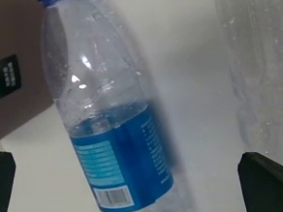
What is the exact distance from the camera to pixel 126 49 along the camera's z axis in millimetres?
281

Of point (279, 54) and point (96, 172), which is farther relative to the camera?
point (96, 172)

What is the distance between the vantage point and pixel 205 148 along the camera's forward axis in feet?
0.941

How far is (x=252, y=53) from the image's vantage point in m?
0.237

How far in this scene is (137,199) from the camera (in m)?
0.271

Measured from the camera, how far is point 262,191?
0.413 feet

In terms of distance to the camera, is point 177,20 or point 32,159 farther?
point 32,159

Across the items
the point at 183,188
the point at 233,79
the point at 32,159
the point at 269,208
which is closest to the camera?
the point at 269,208

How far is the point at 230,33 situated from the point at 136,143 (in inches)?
3.79

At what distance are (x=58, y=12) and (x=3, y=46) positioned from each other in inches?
1.89

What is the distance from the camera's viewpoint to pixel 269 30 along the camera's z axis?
0.741ft

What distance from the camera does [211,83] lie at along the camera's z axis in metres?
0.261

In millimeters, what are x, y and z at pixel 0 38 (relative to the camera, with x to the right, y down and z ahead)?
(-101, -48, 269)

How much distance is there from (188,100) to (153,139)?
38 millimetres

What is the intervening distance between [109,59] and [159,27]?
42 mm

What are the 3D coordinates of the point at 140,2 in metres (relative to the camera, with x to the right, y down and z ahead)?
(-0.001, -0.072, 0.266)

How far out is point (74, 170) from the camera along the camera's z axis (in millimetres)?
388
